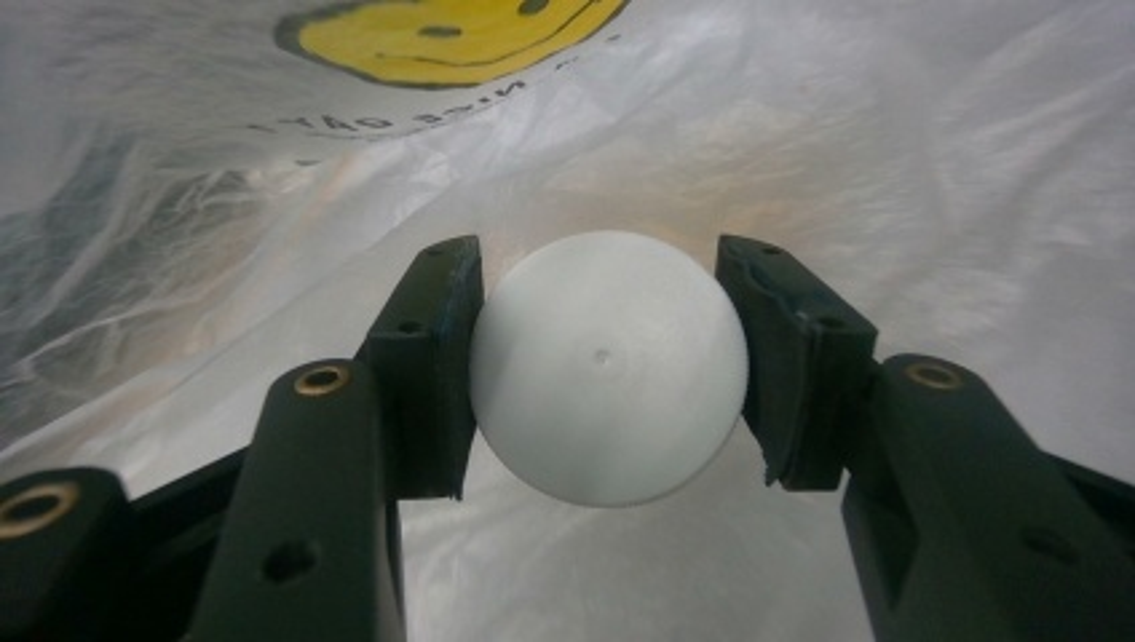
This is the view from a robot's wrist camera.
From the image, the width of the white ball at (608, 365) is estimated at 4.5 centimetres.
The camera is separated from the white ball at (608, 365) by 9.1 centimetres.
